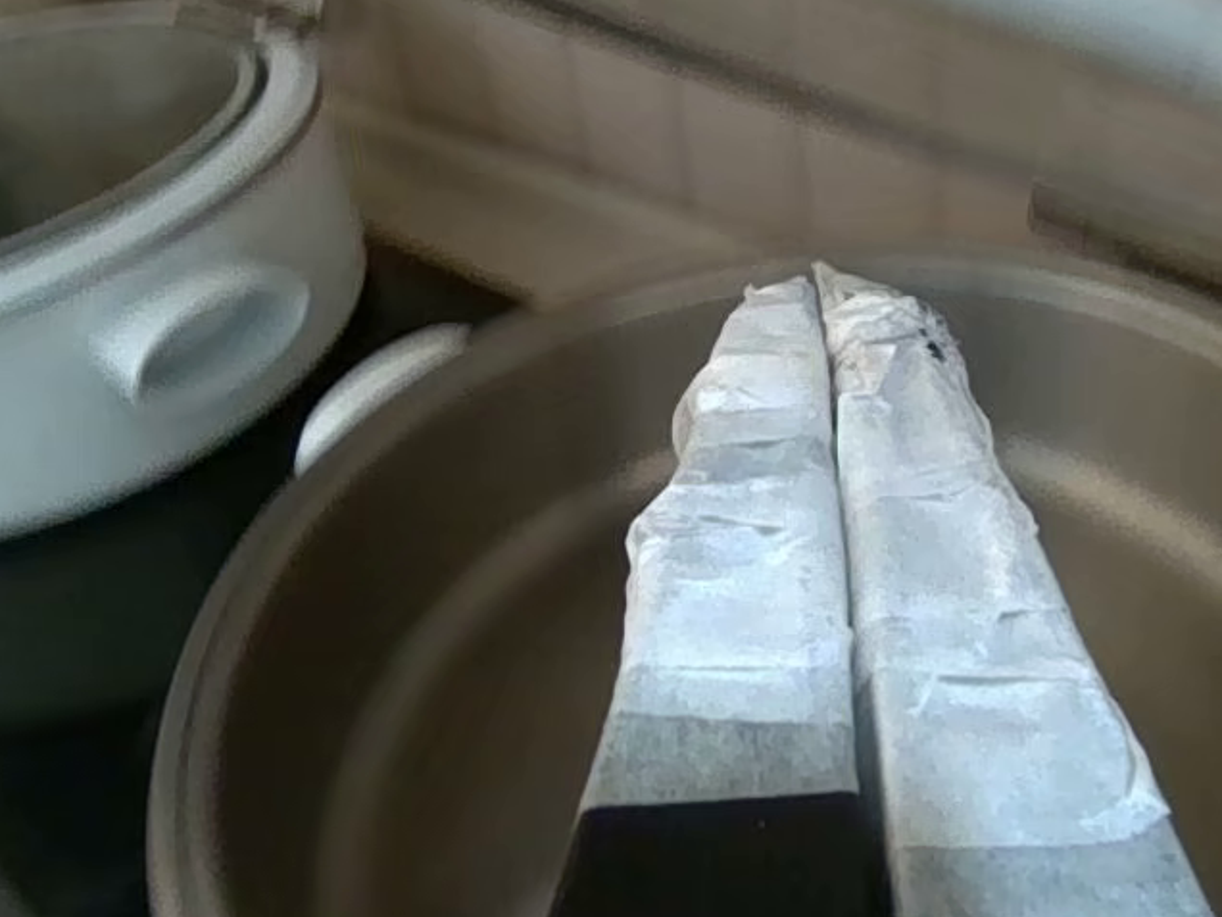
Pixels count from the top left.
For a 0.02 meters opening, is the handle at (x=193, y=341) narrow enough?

no

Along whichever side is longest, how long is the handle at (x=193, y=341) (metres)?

0.090

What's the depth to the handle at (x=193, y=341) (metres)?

0.497

